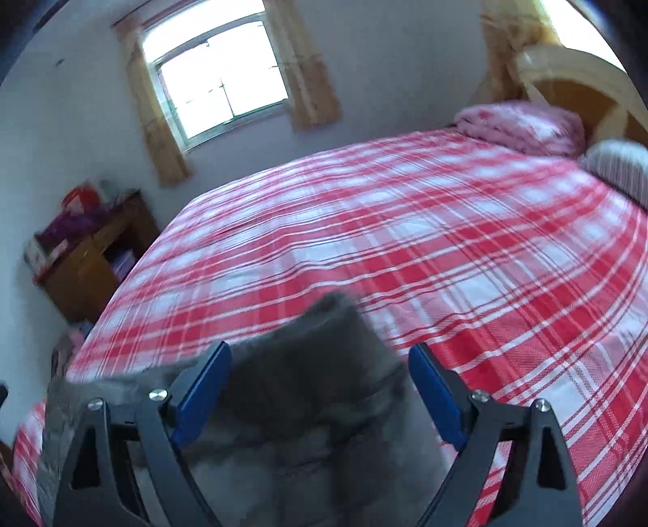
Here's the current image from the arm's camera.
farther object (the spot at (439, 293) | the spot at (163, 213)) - The spot at (163, 213).
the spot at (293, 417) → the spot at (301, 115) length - 192.2 cm.
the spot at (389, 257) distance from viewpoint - 34.5 cm.
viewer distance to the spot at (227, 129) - 165.3 cm.
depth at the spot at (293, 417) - 17.3 cm.
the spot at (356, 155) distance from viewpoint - 89.8 cm.
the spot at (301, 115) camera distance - 157.2 cm.
